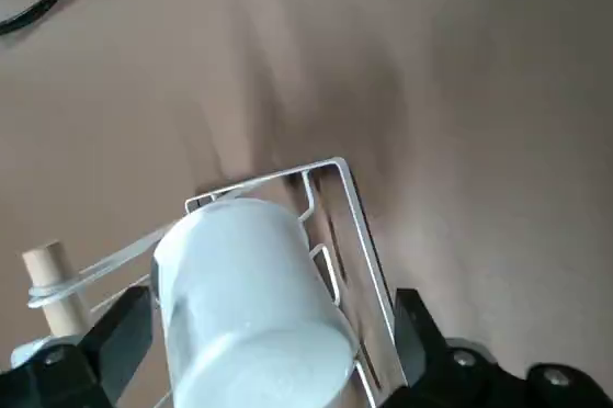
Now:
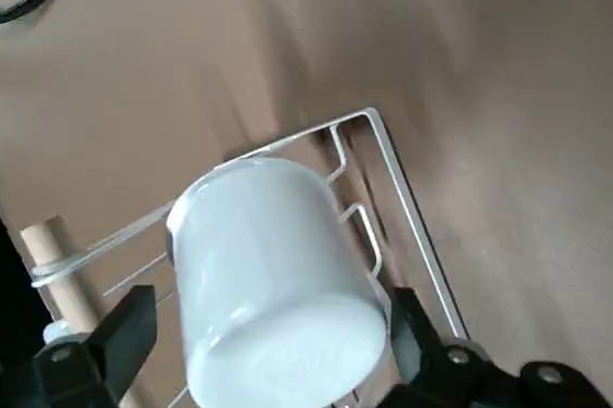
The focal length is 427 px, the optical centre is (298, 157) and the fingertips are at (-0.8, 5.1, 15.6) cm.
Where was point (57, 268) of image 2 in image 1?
[55, 290]
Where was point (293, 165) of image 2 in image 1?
[269, 206]
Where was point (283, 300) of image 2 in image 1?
[268, 327]
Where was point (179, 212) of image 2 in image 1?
[170, 245]
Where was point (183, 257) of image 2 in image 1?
[171, 288]
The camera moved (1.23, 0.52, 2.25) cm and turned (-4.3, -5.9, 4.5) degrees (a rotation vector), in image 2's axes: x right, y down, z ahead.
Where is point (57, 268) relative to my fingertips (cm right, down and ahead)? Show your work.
Same point in image 1: (55, 290)
Lens distortion: small
With the camera's turn undone = (55, 290) rotated by (4.3, 5.9, -4.5) degrees = (123, 266)
Shift in x = 123 - 57 = 66 px
Pixels from centre = 123 - 298 = -175 px
Depth = (focal length × move right - pixels from centre × move ahead) / shift = (427 × 1.23 - (-175) × 2.25) / 66 = (525.21 - (-393.75)) / 66 = 918.96 / 66 = 13.9 cm
Right of the camera = (x - centre x) × depth / focal length = (57 - 298) × 13.9 / 427 = -7.8 cm
Down from the camera = (y - centre y) × depth / focal length = (268 - 157) × 13.9 / 427 = 3.6 cm
Offset = (right, down, depth) - fingertips = (-7.8, 3.6, 13.9) - (-0.8, 5.1, 15.6) = (-7.0, -1.5, -1.7) cm
Is that point where the fingertips would close? no
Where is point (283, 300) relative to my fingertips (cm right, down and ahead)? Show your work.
Same point in image 1: (268, 327)
Lens distortion: small
With the camera's turn undone = (268, 327) rotated by (4.3, 5.9, -4.5) degrees = (324, 291)
Shift in x = 324 - 283 = 41 px
Pixels from centre = 324 - 298 = 26 px
Depth = (focal length × move right - pixels from centre × move ahead) / shift = (427 × 1.23 - 26 × 2.25) / 41 = (525.21 - 58.5) / 41 = 466.71 / 41 = 11.4 cm
Right of the camera = (x - centre x) × depth / focal length = (283 - 298) × 11.4 / 427 = -0.4 cm
Down from the camera = (y - centre y) × depth / focal length = (300 - 157) × 11.4 / 427 = 3.8 cm
Offset = (right, down, depth) - fingertips = (-0.4, 3.8, 11.4) - (-0.8, 5.1, 15.6) = (0.4, -1.3, -4.2) cm
Is that point where the fingertips would close? maybe
